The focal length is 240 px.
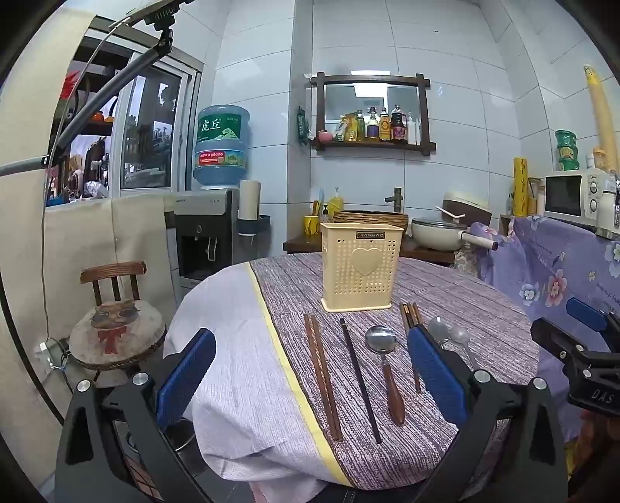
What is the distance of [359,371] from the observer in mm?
263

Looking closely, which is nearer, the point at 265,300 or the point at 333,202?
the point at 265,300

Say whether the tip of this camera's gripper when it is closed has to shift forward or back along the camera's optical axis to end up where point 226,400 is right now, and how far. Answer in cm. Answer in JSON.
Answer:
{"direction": "forward", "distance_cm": 7.6}

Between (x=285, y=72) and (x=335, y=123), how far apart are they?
495 mm

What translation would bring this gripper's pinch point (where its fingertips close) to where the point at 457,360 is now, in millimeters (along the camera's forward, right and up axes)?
(-57, 57, -4)

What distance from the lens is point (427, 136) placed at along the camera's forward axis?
3.832ft

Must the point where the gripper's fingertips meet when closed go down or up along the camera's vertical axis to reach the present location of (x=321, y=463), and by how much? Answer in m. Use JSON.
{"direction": "down", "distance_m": 0.135}

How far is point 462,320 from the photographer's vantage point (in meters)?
0.369

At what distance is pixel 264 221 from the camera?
1049 mm

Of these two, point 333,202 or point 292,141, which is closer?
point 292,141

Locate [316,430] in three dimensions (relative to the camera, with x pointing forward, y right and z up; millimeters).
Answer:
(176, 5, -156)

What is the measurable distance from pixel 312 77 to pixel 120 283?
161.9 cm

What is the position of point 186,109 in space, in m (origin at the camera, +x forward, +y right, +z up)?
(0.946, -0.659, 0.800)

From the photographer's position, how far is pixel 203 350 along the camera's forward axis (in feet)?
0.303

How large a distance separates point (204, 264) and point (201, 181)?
38.8cm

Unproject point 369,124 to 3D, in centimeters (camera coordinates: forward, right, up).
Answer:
(120.4, 34.7, 79.8)

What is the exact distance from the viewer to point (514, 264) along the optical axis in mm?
805

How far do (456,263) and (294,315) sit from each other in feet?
2.770

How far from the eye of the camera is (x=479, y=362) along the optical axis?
248 mm

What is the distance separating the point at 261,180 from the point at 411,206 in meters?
0.887

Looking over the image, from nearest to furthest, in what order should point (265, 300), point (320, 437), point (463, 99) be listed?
point (320, 437), point (265, 300), point (463, 99)

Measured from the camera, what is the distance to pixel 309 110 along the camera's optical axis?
1297 millimetres

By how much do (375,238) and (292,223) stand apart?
859 millimetres

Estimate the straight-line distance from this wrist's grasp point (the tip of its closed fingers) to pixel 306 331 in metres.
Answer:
0.239

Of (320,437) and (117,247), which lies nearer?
(320,437)

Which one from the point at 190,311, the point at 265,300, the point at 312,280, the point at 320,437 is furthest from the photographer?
the point at 312,280

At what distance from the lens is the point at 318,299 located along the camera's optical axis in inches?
18.74
